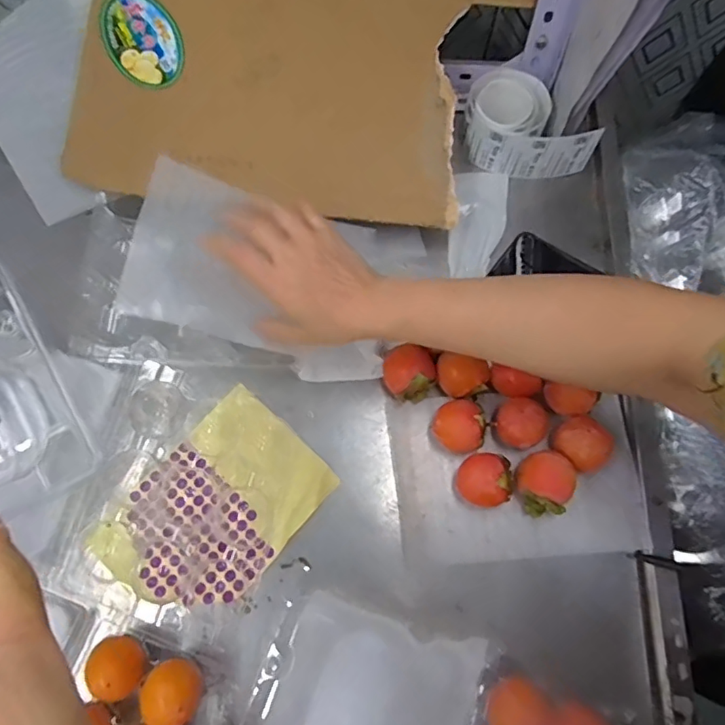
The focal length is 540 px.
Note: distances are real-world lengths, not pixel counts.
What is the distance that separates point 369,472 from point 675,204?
0.387 metres

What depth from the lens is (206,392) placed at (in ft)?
1.615

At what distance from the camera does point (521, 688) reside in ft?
1.295

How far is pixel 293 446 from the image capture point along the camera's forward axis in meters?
0.477

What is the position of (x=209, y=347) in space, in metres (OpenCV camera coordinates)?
(-0.135, -0.013, 0.475)

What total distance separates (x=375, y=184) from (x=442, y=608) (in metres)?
0.393

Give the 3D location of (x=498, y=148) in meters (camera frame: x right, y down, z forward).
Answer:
(0.135, -0.213, 0.533)

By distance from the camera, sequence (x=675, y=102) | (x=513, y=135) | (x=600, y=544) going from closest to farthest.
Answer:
(x=600, y=544) < (x=513, y=135) < (x=675, y=102)

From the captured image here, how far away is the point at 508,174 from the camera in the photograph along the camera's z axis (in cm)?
56.1

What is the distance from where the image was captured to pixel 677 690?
412 mm

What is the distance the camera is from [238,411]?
46.6 centimetres

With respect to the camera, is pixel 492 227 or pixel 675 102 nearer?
pixel 492 227

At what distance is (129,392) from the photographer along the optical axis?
0.464 m

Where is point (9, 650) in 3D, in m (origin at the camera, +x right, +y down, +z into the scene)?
(-0.138, 0.113, 0.210)

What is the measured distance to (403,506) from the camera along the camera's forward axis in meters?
0.474

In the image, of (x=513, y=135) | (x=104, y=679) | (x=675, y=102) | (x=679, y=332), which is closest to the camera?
(x=679, y=332)

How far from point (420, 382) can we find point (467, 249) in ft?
0.516

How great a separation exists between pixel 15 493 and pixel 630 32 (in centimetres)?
58.6

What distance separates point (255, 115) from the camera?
0.523 metres

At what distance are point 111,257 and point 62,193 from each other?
7.7 cm

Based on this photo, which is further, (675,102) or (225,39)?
(675,102)

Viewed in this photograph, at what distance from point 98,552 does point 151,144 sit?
0.376m

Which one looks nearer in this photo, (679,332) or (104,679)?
(679,332)
